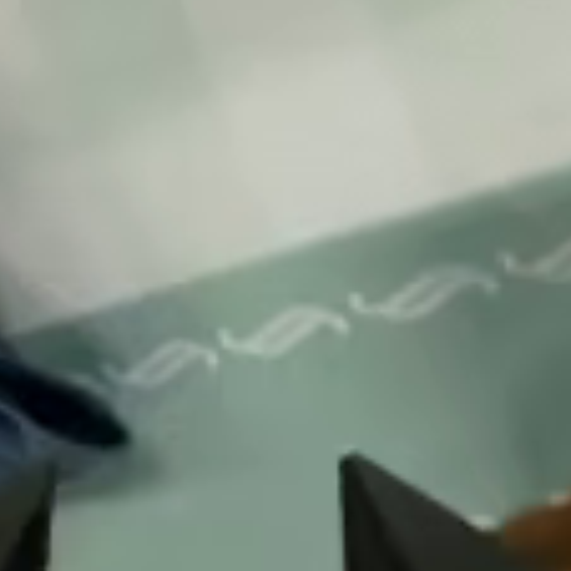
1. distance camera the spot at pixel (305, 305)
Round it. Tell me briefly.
Close to 0.28 m.
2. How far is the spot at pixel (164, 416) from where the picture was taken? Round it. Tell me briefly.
Looks like 0.30 m.
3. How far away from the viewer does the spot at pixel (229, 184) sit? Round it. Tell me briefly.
About 0.28 m from the camera.
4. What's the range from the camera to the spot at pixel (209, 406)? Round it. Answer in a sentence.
Its depth is about 0.30 m.
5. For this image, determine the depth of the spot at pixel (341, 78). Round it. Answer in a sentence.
It's roughly 0.26 m from the lens.
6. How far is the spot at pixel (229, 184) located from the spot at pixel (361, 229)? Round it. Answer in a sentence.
I'd say 0.03 m.
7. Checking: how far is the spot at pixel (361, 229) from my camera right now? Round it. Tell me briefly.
Roughly 0.26 m.
